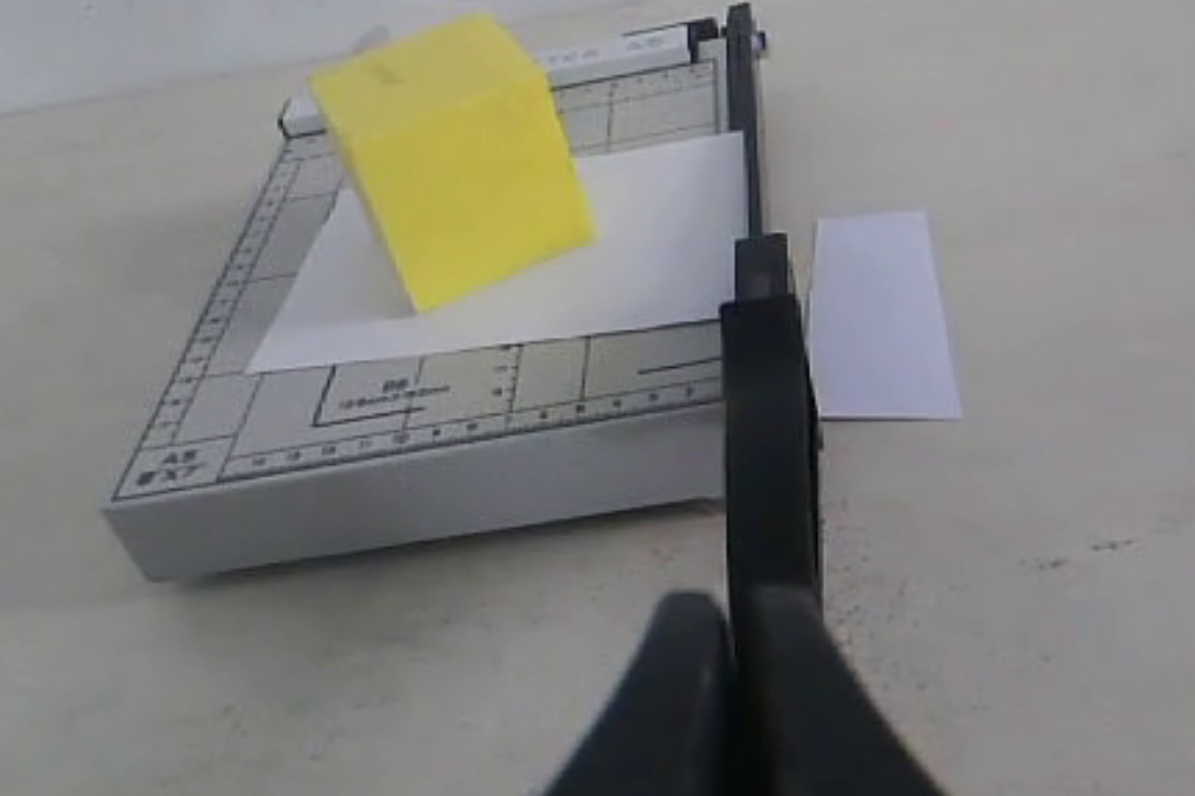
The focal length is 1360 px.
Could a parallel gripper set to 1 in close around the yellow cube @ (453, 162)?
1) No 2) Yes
1) No
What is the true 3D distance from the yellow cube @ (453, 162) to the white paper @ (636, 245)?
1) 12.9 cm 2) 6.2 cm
2) 6.2 cm
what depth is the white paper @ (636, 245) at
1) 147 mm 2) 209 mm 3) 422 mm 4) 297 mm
3) 422 mm
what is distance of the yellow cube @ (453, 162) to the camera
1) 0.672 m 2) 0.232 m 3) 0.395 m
3) 0.395 m
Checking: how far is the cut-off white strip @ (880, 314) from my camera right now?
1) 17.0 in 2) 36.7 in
1) 17.0 in
